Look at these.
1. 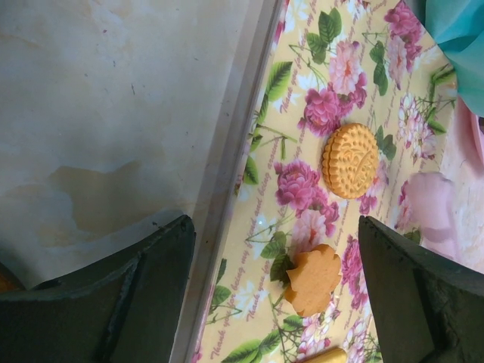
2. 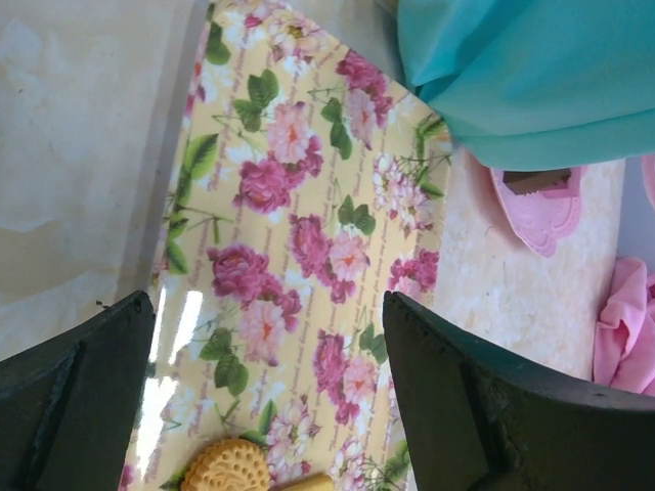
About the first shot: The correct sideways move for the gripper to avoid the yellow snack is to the left.
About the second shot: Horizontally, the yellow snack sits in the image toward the left.
